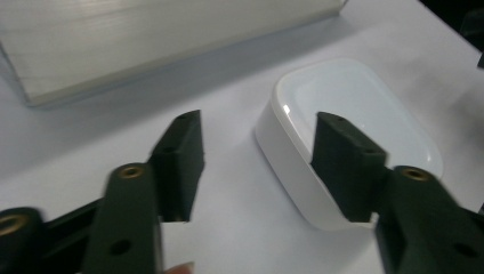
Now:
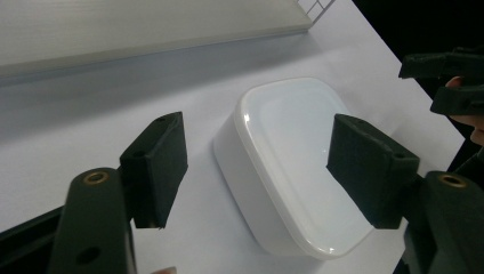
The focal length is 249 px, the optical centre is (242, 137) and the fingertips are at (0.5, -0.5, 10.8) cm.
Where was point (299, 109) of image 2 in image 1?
[334, 88]
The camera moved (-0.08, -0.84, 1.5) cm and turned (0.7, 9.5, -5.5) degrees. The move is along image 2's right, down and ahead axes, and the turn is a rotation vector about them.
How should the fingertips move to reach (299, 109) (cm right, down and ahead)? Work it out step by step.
Match in image 1: (334, 88)
Lens distortion: small
With the camera's turn undone = (334, 88) rotated by (-0.7, -9.5, 5.5) degrees = (293, 100)
Disparity in y = 100 - 109 = -9 px, too small to triangulate
Depth by eye ≈ 18.8 cm
Right of the camera = (x - centre x) * depth / focal length = (299 - 242) * 18.8 / 249 = 4.3 cm
Down from the camera = (y - centre y) * depth / focal length = (109 - 137) * 18.8 / 249 = -2.1 cm
Offset = (right, down, depth) - fingertips = (4.3, -2.1, 18.8) - (0.5, -0.5, 10.8) = (3.8, -1.6, 8.0) cm
Between the fingers? no
